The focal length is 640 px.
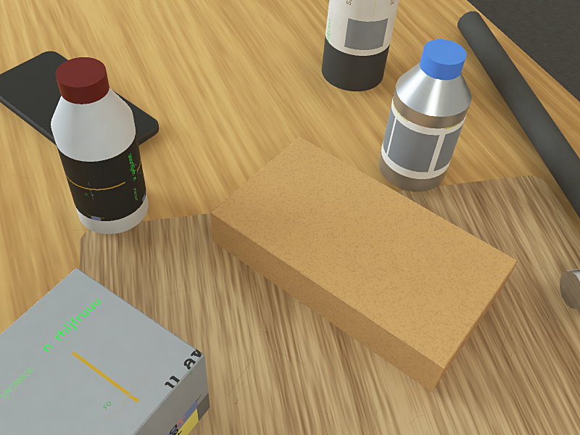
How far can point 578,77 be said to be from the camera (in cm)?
180.7

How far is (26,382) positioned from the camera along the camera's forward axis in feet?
1.051

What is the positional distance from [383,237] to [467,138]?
174mm

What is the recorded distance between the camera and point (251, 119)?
56.2 cm

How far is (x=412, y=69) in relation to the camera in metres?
0.465

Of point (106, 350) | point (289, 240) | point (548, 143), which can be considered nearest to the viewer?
point (106, 350)

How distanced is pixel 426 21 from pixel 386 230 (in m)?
0.330

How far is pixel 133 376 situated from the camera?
0.325 m

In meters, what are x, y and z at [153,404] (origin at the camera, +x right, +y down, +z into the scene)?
(-0.068, 0.093, 0.316)

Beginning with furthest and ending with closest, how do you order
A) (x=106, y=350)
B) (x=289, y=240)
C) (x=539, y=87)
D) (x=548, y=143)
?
(x=539, y=87) > (x=548, y=143) > (x=289, y=240) > (x=106, y=350)

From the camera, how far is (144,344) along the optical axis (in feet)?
1.107

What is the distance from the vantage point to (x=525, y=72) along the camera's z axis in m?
0.629

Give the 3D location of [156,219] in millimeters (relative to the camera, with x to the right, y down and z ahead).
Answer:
(-101, 1, 483)

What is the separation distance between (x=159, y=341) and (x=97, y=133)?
0.472ft

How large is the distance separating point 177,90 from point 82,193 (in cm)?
17.8

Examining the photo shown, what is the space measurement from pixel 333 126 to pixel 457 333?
0.776 feet

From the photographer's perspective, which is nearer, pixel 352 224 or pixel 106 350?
pixel 106 350

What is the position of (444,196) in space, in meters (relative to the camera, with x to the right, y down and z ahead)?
(0.124, -0.017, 0.513)

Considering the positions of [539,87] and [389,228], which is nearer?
[389,228]

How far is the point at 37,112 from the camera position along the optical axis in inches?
21.24

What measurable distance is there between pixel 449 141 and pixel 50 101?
33.8 cm

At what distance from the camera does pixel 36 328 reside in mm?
340
